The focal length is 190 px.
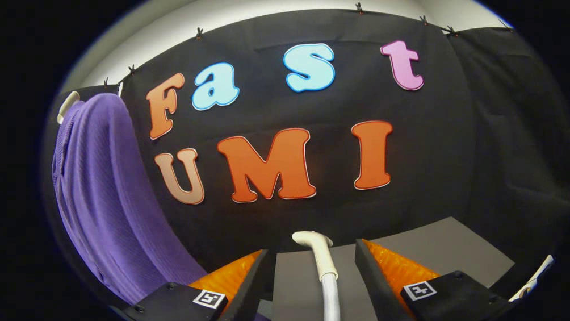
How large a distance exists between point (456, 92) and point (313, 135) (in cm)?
78.9

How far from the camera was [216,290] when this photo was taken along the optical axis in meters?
0.077

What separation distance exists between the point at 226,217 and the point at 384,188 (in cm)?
72.9

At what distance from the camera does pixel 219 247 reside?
2.823 ft

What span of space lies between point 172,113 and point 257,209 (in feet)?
2.125

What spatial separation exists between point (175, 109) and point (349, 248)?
2.967 ft

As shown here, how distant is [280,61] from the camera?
643mm

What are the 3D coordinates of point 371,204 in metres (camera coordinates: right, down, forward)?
(0.371, 0.218, 0.723)

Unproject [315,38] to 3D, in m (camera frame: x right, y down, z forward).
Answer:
(0.102, -0.595, 0.611)

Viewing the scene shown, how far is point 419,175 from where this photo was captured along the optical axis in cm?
66.9

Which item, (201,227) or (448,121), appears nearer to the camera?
(448,121)

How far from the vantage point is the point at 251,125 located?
70.5 cm

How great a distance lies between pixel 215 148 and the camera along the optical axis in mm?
740

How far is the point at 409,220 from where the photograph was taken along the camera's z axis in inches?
27.92

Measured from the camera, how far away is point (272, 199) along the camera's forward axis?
2.501 ft

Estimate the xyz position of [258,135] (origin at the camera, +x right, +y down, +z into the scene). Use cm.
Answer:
(-10.6, -11.1, 71.1)

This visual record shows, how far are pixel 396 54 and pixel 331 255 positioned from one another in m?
0.909

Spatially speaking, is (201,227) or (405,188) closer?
(405,188)

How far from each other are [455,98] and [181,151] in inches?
52.45

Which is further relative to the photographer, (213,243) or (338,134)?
(213,243)

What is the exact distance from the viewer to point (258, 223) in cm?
79.6
